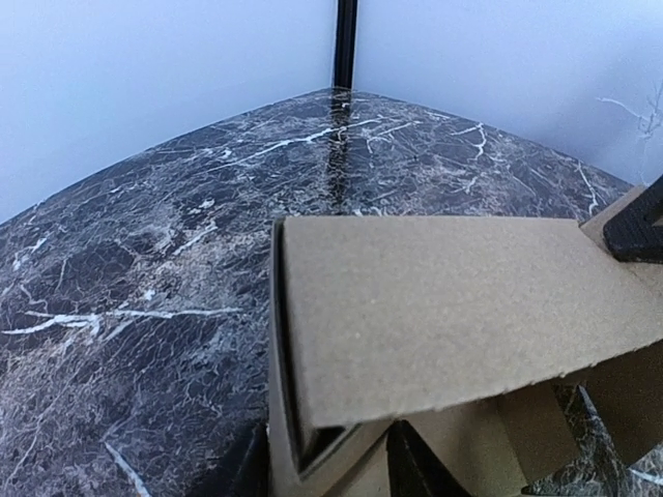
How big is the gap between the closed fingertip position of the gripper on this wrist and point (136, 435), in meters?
0.105

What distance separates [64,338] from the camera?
173 millimetres

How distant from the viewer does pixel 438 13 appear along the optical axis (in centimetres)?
52.8

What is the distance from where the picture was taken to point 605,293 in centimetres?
7.3

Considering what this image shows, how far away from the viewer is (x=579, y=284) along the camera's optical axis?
76mm

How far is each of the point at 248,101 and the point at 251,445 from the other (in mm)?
544

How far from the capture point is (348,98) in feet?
1.890

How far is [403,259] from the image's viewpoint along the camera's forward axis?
0.261 feet

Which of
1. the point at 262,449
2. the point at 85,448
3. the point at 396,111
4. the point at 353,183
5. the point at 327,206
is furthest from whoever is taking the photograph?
the point at 396,111

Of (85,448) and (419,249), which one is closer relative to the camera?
(419,249)

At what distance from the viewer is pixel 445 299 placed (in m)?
0.068

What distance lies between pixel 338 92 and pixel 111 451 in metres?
0.630

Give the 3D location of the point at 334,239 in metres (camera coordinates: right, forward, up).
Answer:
(0.003, 0.084, 0.002)

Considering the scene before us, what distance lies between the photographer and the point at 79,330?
7.00 inches

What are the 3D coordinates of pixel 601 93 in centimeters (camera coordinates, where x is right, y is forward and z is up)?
(45.9, 42.0, 25.7)

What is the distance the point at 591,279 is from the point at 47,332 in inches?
10.58

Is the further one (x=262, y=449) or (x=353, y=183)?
(x=353, y=183)

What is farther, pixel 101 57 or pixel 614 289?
pixel 101 57

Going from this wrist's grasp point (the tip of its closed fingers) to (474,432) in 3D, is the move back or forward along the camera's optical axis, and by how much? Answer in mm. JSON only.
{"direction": "forward", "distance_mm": 49}

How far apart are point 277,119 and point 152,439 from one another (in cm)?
42.9

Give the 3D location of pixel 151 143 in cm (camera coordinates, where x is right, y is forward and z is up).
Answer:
(-22.5, 41.7, 14.0)

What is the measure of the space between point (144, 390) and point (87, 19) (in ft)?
1.276

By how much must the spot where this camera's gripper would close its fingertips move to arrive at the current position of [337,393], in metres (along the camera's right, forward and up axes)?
(0.000, -0.043, 0.033)

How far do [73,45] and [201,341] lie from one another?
0.357 m

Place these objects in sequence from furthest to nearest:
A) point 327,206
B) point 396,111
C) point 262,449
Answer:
point 396,111 > point 327,206 > point 262,449

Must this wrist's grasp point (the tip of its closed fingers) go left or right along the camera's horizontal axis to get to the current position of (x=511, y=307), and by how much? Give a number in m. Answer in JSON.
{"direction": "right", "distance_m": 0.038}

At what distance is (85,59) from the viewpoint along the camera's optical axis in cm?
29.8
